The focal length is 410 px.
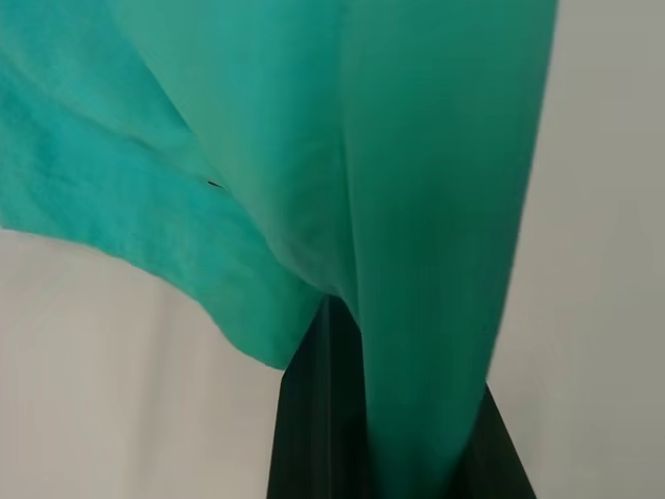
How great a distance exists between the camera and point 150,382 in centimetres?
17.7

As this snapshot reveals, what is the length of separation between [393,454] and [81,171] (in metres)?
0.16

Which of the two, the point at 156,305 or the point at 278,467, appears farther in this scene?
the point at 156,305

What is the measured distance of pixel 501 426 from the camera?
0.06 metres

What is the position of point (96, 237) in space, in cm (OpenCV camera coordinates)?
(-9.6, -0.5, 16.6)

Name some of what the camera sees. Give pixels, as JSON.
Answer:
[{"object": "cloth", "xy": [414, 209]}]

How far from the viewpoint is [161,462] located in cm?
17.5

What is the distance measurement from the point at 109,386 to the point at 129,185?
0.303ft

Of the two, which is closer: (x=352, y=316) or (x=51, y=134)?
(x=352, y=316)

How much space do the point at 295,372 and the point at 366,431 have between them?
1.5 cm

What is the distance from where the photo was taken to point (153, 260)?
15.7 cm

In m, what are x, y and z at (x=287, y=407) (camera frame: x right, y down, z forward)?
(-0.007, 0.025, 0.064)

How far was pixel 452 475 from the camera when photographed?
2.37 inches

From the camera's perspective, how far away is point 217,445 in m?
0.17

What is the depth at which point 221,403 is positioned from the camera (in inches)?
6.60

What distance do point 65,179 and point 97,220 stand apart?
21mm

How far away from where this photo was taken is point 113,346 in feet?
0.60
